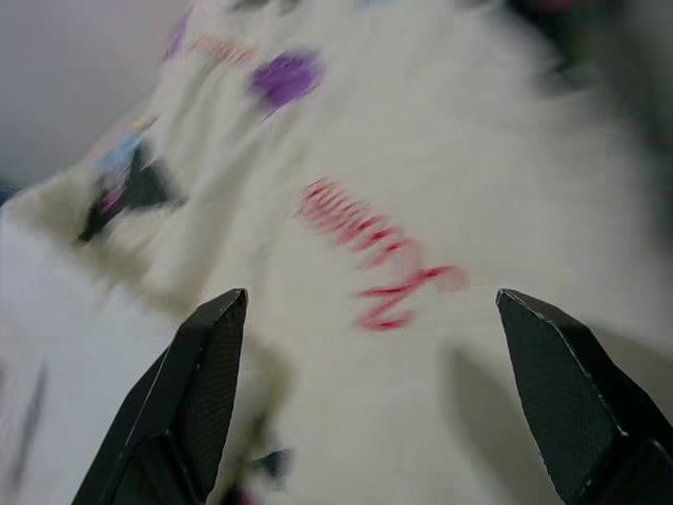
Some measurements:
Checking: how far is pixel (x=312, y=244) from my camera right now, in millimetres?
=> ~240 mm
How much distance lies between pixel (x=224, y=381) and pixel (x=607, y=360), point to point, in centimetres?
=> ~7.4 cm
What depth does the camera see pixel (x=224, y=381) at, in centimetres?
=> ~8.8 cm
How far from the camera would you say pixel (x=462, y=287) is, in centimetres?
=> ~17.0 cm
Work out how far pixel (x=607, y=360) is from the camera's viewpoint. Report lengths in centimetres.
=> ~7.8 cm
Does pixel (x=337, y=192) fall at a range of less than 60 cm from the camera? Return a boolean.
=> True
